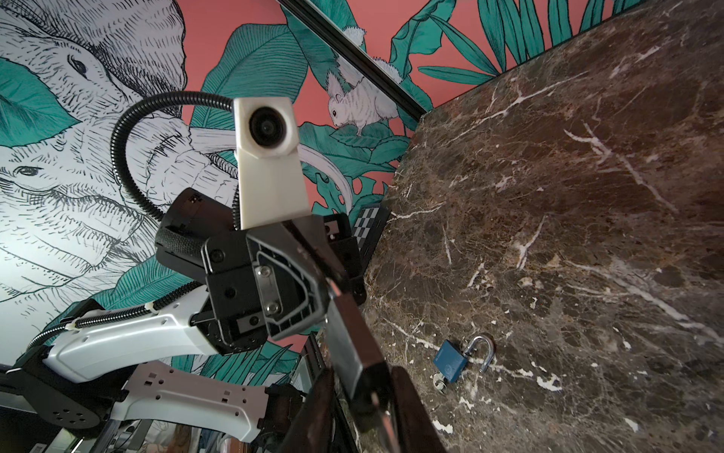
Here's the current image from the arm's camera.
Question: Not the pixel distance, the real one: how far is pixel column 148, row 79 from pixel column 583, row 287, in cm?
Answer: 85.2

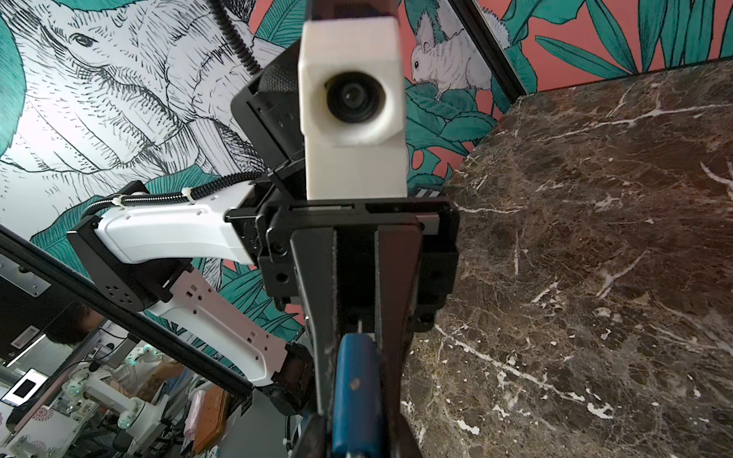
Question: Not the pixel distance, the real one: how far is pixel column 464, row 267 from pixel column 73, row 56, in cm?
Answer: 80.1

